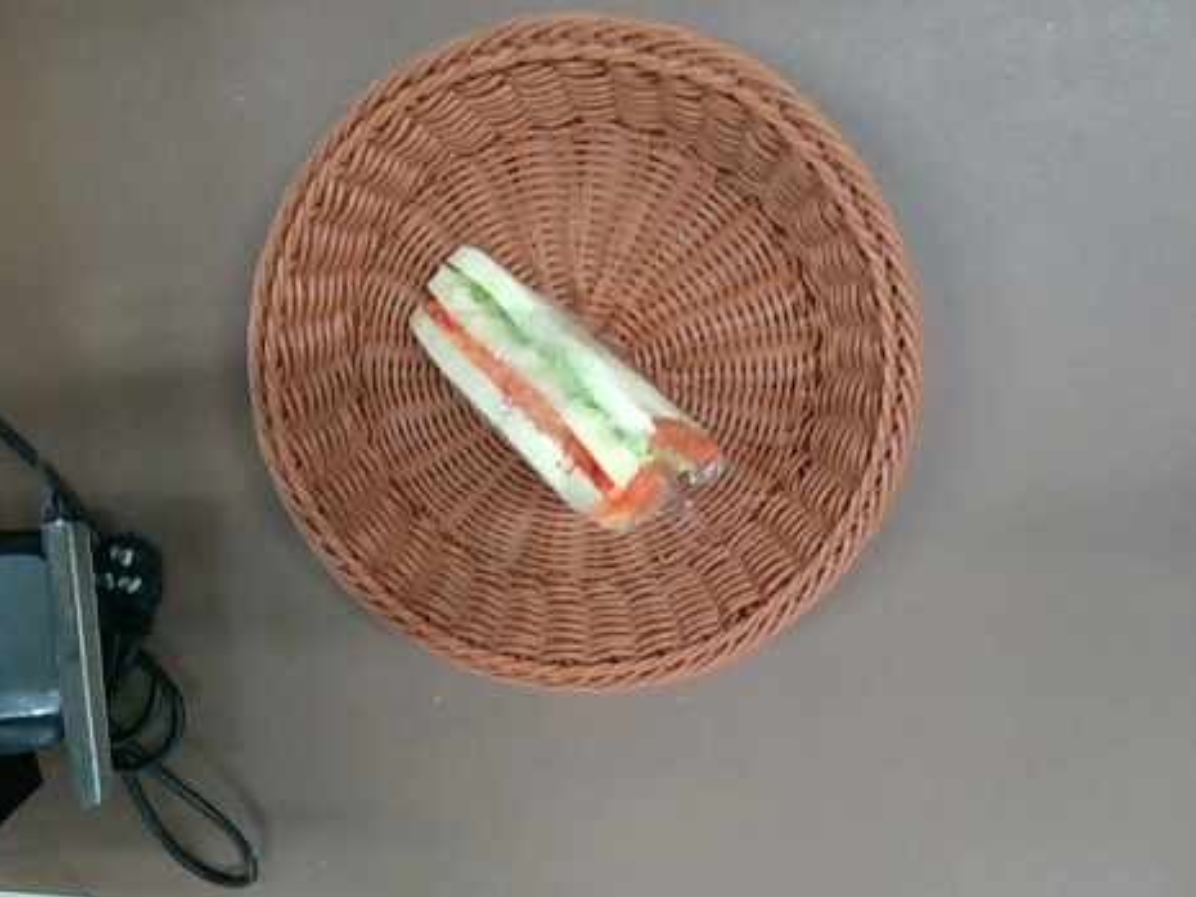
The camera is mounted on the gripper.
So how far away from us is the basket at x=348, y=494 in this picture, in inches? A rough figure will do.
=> about 19 inches
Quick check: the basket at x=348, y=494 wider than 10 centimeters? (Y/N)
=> Y
